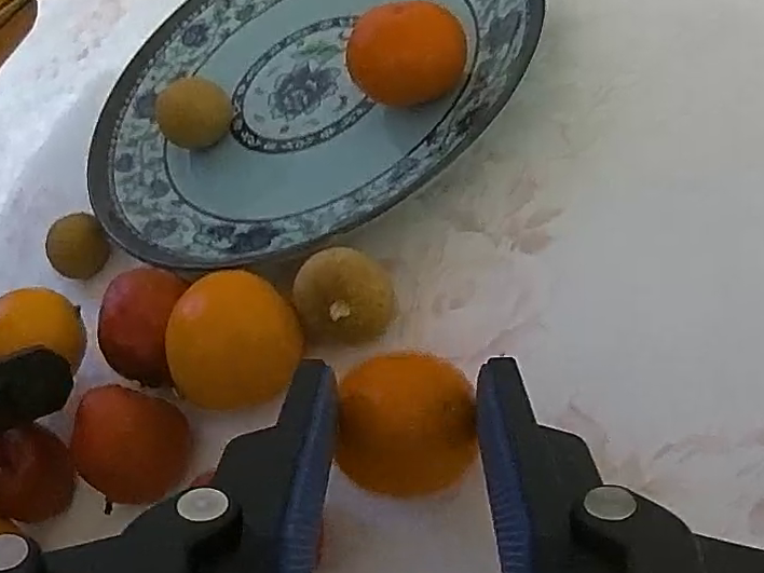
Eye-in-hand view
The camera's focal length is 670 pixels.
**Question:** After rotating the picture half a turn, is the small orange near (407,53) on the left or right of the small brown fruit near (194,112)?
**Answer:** left

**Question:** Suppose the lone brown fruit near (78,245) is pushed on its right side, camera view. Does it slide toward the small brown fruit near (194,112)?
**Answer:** no

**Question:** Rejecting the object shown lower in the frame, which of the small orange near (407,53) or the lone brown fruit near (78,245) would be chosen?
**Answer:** the small orange

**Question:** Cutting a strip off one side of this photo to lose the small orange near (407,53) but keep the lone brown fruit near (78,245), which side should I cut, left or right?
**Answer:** right

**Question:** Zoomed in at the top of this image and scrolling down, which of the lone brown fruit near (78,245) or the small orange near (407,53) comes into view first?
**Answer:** the small orange

